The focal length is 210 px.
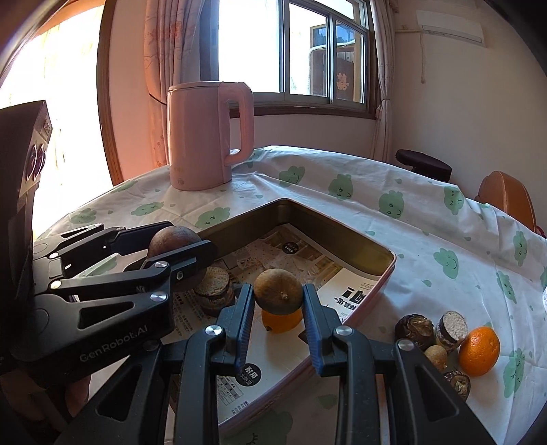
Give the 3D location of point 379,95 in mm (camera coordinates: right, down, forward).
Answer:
(1078, -1455, 1619)

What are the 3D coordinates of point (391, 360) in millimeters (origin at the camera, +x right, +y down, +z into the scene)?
(44, 47, 61)

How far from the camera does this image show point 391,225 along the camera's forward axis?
28.0cm

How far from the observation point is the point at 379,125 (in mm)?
1782

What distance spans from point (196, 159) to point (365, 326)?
37.6 cm

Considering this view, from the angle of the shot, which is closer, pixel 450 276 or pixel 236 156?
pixel 450 276

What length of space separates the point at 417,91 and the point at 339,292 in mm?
2527

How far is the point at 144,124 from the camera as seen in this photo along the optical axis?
2.476 feet

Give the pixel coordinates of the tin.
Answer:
[382, 274]

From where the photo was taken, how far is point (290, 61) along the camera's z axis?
1082 mm

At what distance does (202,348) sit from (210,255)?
7.7 centimetres

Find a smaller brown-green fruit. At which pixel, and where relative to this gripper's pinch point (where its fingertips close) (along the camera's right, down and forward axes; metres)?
(278, 291), offset (0.000, -0.008, -0.023)

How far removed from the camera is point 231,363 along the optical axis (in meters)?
0.066

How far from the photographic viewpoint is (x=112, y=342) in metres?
0.050

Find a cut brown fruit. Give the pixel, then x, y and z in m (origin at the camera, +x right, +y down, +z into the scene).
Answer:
(214,287), at (-0.048, 0.040, 0.156)

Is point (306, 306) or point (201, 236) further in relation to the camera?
point (201, 236)

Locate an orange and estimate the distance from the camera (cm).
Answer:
(281, 322), 14.3 cm

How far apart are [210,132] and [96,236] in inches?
11.78

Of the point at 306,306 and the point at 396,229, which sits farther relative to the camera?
the point at 396,229

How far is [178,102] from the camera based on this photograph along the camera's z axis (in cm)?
29.6

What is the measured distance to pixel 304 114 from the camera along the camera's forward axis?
1306 millimetres
